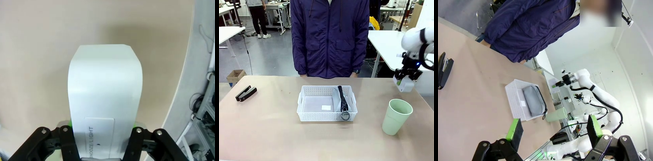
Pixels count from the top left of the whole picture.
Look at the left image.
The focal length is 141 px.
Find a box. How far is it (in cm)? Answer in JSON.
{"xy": [104, 90], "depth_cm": 8.8}
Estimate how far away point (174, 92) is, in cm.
24.6
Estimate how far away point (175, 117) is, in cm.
128.0
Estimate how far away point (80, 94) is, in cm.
9.0
